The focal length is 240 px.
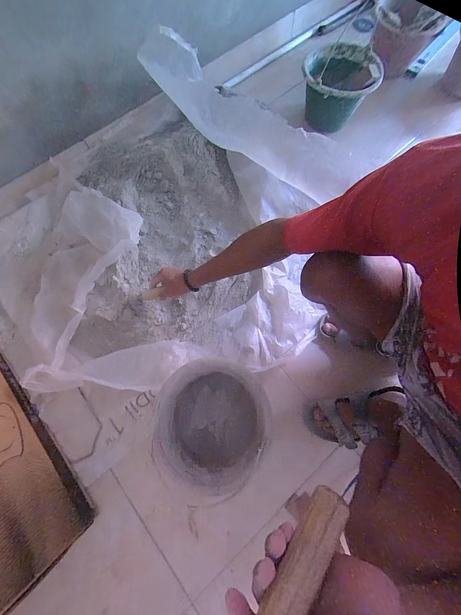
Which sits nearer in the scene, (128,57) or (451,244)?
(451,244)

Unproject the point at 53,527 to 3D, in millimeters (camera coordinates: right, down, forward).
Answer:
(-342, 425, 459)

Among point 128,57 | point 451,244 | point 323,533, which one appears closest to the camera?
point 323,533

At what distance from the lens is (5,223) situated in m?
0.73

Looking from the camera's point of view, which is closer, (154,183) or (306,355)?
(306,355)

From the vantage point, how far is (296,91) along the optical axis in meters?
0.92

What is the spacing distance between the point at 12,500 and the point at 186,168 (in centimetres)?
89.1

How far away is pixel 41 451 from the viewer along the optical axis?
545mm

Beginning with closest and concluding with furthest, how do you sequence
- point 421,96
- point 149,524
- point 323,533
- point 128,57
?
point 323,533 < point 149,524 < point 128,57 < point 421,96

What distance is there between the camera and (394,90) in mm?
911

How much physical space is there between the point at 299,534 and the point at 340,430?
43.5 centimetres

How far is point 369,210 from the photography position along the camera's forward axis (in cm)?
34.5

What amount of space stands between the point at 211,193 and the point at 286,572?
824mm

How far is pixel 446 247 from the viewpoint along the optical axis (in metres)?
0.37

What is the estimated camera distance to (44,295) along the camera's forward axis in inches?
25.94

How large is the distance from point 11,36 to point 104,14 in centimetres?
26.3

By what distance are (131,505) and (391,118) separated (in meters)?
1.55

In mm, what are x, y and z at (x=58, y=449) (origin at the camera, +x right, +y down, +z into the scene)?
(-423, 350, 584)

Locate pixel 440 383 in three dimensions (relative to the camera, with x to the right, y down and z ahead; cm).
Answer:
(34.7, 12.6, 39.3)

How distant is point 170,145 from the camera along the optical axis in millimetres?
791

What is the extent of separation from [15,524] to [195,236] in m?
0.73

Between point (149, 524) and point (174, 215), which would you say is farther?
point (174, 215)

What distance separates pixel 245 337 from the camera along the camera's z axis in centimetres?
64.9
